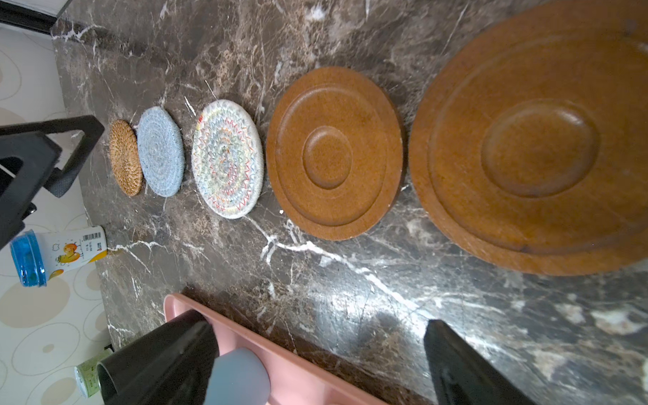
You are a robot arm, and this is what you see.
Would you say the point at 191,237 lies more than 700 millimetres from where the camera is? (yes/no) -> No.
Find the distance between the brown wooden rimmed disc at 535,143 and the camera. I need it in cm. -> 10.9
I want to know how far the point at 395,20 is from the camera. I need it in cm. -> 13.7
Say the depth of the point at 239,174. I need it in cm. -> 22.2
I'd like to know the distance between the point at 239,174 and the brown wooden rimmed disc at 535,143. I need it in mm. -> 206
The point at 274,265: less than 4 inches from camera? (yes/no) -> No.
